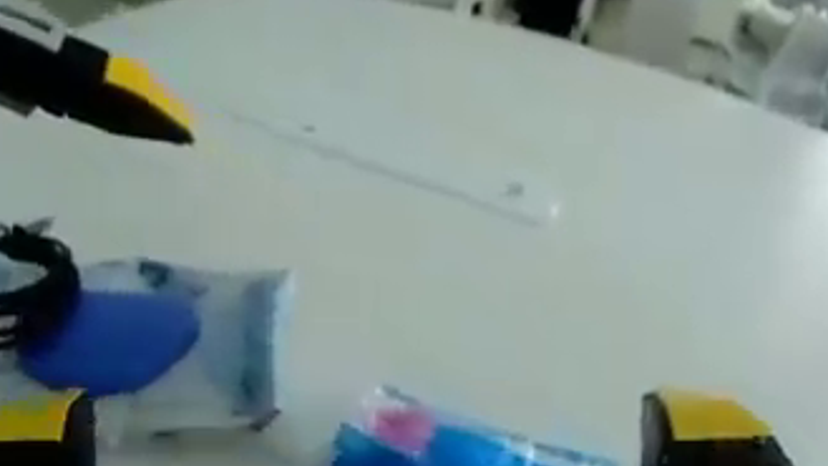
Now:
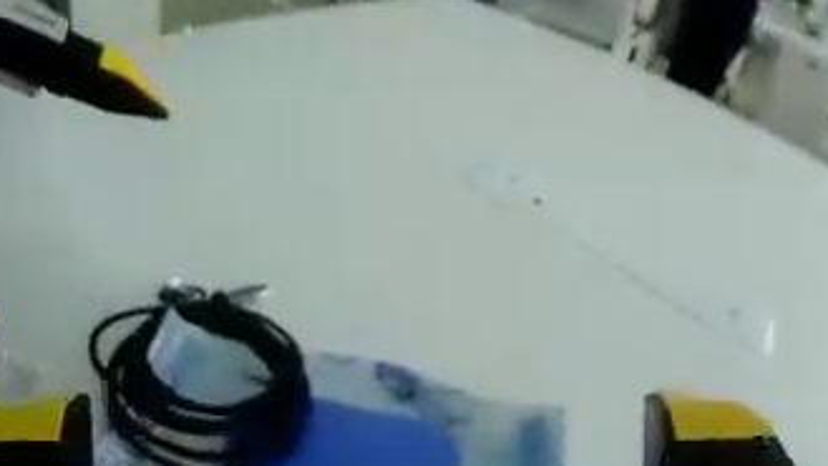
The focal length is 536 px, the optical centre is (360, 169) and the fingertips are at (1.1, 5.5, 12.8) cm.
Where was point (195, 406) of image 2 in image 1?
out of view
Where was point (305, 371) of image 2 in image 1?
[76, 269]
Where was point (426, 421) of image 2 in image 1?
[174, 297]
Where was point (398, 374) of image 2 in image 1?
[155, 267]
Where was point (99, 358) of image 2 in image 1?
out of view
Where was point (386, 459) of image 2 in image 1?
[138, 328]
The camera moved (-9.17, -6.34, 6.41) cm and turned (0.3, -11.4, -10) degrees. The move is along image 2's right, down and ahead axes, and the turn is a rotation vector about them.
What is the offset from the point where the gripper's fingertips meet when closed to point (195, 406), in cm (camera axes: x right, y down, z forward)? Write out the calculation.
Same point in image 1: out of view, so can't triangulate
Depth ≈ 21.2 cm
Right of the camera ≈ -7.3 cm
Down from the camera ≈ 10.5 cm
Offset = (right, down, depth) - fingertips = (-7.3, 10.5, 21.2) - (1.1, 5.5, 12.8) = (-8.4, 5.0, 8.4) cm
Between the fingers? no
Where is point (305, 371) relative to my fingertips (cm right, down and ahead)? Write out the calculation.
Same point in image 1: (76, 269)
Lens distortion: noticeable, but triangulation still works here
With the camera's turn undone = (76, 269) rotated by (-0.3, 11.4, 10) degrees = (189, 226)
Disparity in y = 226 - 371 = -145 px
Pixels from centre = 226 - 169 = 57 px
Depth = (focal length × move down - pixels from centre × move ahead) / disparity = (536 × (-6.34) - 57 × 6.41) / (-145) = (-3398.24 - 365.37) / (-145) = -3763.61 / (-145) = 26.0 cm
Right of the camera ≈ -2.9 cm
Down from the camera ≈ 10.3 cm
Offset = (right, down, depth) - fingertips = (-2.9, 10.3, 26.0) - (1.1, 5.5, 12.8) = (-4.0, 4.8, 13.2) cm
Between the fingers? no
